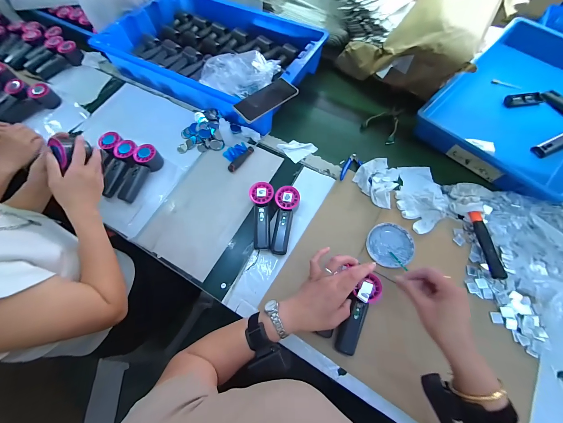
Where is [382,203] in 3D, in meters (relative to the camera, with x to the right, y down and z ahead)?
(0.246, -0.019, 0.584)

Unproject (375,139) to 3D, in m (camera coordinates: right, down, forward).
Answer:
(0.281, -0.216, 0.714)

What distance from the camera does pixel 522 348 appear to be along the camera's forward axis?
0.459m

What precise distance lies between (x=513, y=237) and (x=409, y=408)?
0.430m

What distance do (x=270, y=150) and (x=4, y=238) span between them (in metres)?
0.548

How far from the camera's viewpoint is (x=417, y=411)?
42.6 centimetres

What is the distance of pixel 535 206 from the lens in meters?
0.572

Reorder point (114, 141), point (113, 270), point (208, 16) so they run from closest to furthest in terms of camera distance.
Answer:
point (113, 270)
point (114, 141)
point (208, 16)

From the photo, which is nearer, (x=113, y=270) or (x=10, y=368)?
(x=113, y=270)

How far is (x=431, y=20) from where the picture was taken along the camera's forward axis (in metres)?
0.631

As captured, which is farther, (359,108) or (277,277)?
(359,108)

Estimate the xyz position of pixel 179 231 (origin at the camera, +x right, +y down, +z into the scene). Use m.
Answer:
(-0.250, 0.048, 0.584)

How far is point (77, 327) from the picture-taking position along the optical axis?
1.390 feet

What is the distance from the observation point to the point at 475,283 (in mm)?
506

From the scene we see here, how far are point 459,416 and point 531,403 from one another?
0.241 metres

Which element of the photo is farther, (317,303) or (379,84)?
(379,84)

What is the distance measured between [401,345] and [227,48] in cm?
99.4

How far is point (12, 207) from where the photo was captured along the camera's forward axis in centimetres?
49.7

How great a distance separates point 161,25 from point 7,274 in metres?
0.945

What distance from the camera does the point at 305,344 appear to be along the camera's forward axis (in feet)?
1.567

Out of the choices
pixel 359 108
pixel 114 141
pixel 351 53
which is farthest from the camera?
pixel 359 108

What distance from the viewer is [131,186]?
62.3cm

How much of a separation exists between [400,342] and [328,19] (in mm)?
940
